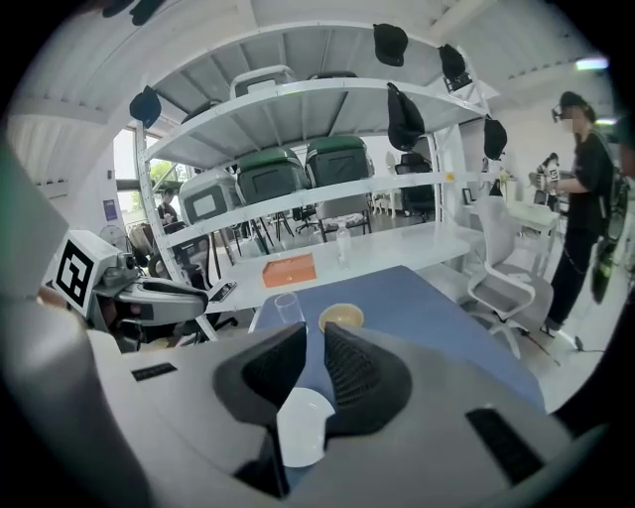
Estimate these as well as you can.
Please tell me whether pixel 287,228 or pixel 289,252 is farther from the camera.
Pixel 287,228.
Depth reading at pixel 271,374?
2.6 in.
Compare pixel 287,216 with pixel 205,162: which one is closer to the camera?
Pixel 205,162.
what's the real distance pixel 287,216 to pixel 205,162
120.6 in.
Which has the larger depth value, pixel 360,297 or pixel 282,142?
Pixel 282,142.
